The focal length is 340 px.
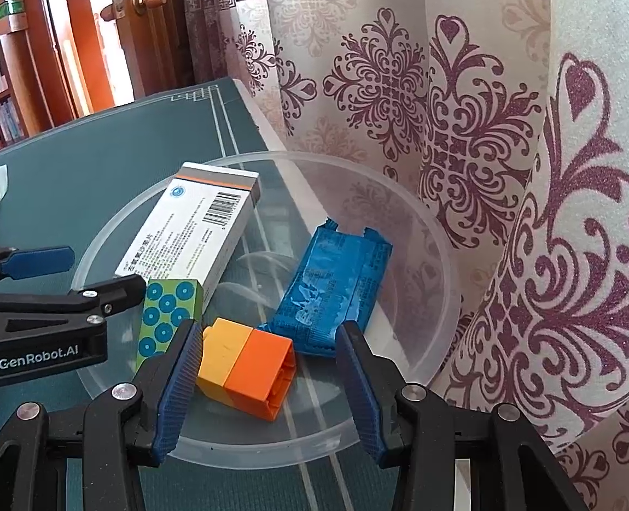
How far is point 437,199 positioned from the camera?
198 mm

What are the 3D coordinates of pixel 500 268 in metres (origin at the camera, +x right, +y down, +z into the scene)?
(0.062, 0.005, 0.100)

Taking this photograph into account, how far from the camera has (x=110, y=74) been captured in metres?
2.041

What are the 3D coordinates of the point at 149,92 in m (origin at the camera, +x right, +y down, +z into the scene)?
(-0.416, -0.423, 0.718)

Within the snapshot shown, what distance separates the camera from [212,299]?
200 mm

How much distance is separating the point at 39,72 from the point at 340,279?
1.748 metres

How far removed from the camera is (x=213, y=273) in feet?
0.609

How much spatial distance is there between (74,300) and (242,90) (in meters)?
0.479

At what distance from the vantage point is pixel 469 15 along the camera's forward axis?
0.117m

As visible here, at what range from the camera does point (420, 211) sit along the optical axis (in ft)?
0.679

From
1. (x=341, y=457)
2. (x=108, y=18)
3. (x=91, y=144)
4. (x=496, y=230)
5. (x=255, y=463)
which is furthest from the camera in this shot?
(x=108, y=18)

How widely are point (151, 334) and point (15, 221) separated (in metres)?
0.291

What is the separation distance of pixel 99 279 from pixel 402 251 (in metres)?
0.196

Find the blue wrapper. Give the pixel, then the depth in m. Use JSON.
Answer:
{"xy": [329, 281], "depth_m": 0.180}

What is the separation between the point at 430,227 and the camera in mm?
196

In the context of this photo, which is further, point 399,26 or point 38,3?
point 38,3

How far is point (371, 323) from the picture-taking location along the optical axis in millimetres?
190

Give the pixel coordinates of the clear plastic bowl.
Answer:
(412,306)

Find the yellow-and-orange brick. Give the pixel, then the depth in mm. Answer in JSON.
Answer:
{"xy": [246, 366], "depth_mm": 136}

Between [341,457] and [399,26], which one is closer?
[341,457]
